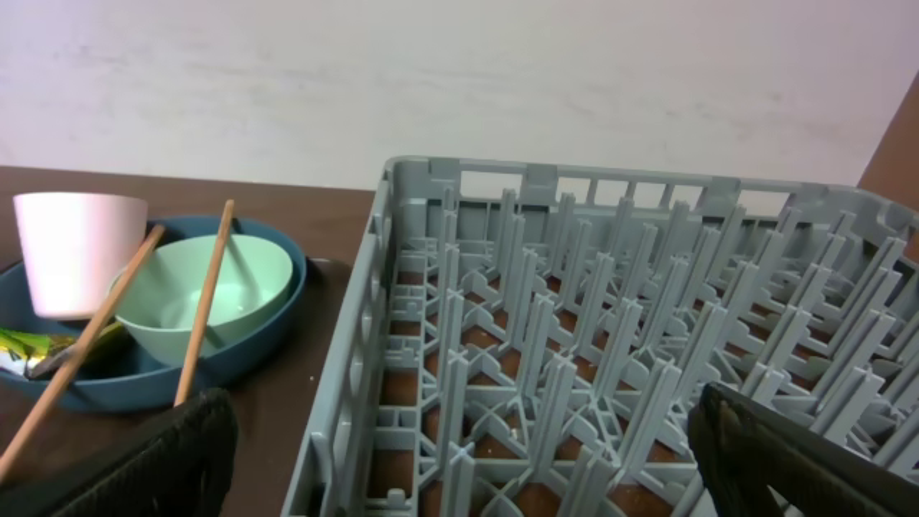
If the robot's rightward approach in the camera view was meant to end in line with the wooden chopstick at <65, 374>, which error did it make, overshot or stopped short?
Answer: overshot
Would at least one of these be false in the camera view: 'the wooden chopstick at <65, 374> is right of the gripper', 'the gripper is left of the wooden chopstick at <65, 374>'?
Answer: yes
